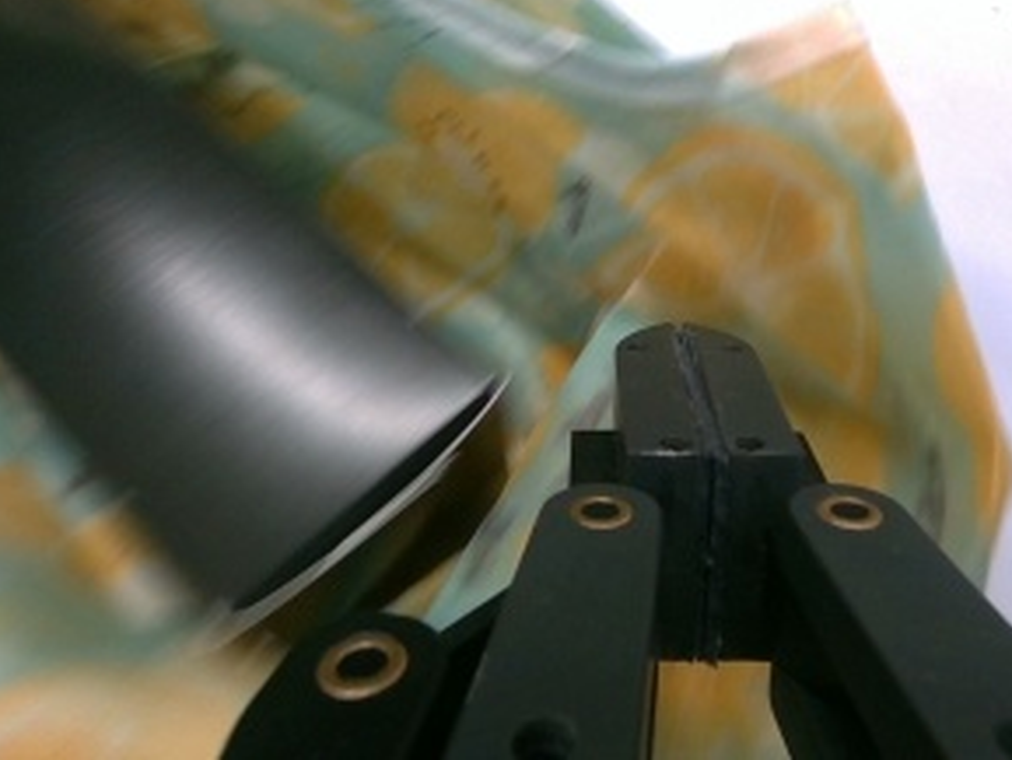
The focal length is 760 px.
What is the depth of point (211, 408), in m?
0.103
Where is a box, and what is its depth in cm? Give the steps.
Pixel: (166, 376)
Edges: (30, 384), (226, 155)
Size in the image = sqrt((226 - 30)^2 + (384 - 155)^2) = 301 px
Real size: about 4.5 cm
Distance from the camera = focal length * real size / size in the image = 760 * 4.5 / 301 = 11.4 cm
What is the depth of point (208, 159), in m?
0.124
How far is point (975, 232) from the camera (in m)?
0.202
